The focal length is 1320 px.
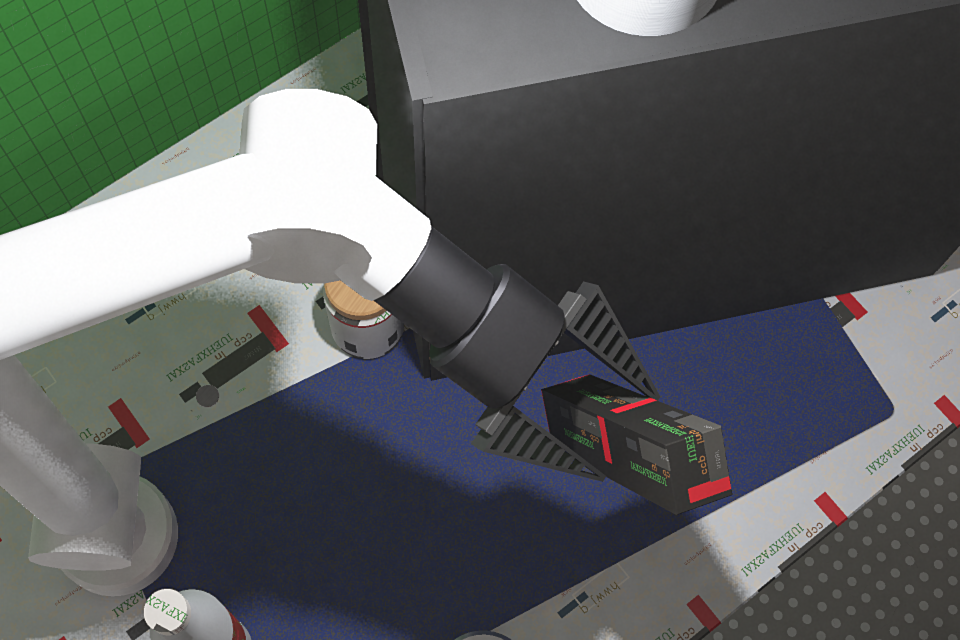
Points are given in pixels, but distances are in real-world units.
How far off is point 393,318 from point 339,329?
0.165ft

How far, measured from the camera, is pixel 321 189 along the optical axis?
72.5 centimetres

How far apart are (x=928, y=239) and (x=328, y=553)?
0.607 meters

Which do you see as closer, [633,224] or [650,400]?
[650,400]

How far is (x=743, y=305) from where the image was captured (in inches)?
48.68

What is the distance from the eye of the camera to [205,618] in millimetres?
980

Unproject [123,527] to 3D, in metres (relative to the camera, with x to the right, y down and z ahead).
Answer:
(-0.282, 0.164, 1.039)

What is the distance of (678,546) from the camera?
3.886 feet

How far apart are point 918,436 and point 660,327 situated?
0.853 feet

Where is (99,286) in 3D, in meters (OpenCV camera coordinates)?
(-0.199, -0.018, 0.689)

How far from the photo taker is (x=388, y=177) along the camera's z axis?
1136mm

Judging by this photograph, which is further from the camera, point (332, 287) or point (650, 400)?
point (332, 287)

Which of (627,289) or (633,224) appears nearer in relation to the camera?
(633,224)

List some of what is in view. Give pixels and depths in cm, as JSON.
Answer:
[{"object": "coin", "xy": [207, 396], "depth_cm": 122.1}]

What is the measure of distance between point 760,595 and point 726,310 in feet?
2.554

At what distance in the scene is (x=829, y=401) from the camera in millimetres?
1235

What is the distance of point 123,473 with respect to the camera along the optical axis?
1.050 m

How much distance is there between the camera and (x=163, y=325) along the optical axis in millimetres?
1247
